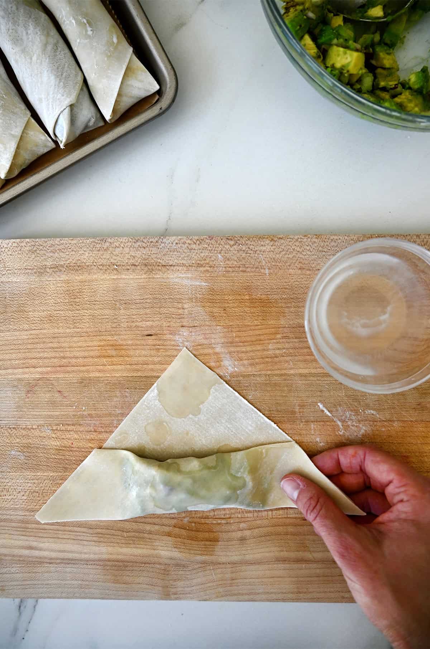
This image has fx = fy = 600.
Find the real distance, not the image one, between the folded triangular wrapper located at (202, 448) and the green avocado chunk located at (345, 60). Use a full sentence.
In the real scene, the folded triangular wrapper located at (202, 448) and the green avocado chunk located at (345, 60) are separated by 27.4 centimeters, point to point.
Need depth of the green avocado chunk located at (345, 60) from the camera. Use a full sentence.
The distance between the lens and the green avocado chunk located at (345, 60) is 38.7 centimeters.
what's the real distance pixel (139, 80) to pixel (10, 389)
Use a full sentence.
The real-world distance between pixel (139, 80) and pixel (10, 389) is approximately 23.3 centimeters.
How far does pixel (242, 517) sit from pixel (332, 438)? Tell me briefly.
From pixel (332, 438) to pixel (242, 517) it is 8.3 centimeters.
Estimate how far from the lens the folded triangular wrapper located at (202, 448) is. Use a full sentence.
The camera is separated from the folded triangular wrapper located at (202, 448) by 41.9 centimeters.
